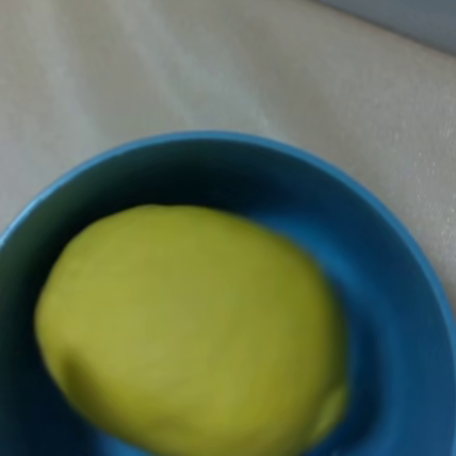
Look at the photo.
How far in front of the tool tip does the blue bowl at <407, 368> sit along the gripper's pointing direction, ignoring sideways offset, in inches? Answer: 1.1in
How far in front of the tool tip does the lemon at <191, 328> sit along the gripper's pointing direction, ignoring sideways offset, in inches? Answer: 0.6in
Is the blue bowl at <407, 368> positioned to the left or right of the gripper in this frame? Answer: right
